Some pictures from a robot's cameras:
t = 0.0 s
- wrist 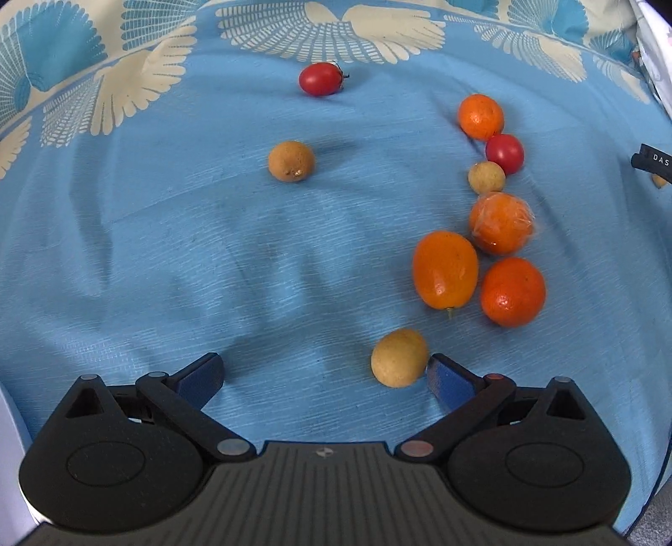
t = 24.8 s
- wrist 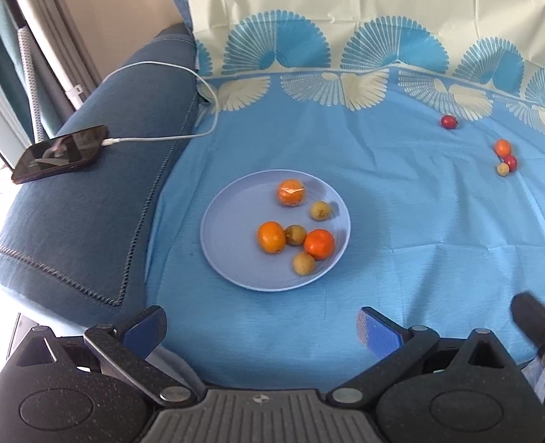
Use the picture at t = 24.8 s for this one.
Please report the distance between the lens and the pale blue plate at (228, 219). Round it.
about 16 inches

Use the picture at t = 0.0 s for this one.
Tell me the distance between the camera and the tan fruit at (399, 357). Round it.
about 5 inches

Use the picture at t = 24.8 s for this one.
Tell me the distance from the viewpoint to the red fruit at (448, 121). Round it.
about 19 inches

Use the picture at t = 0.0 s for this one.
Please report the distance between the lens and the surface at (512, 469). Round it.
about 2 inches

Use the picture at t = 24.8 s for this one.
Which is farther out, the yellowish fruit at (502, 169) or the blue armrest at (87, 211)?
the yellowish fruit

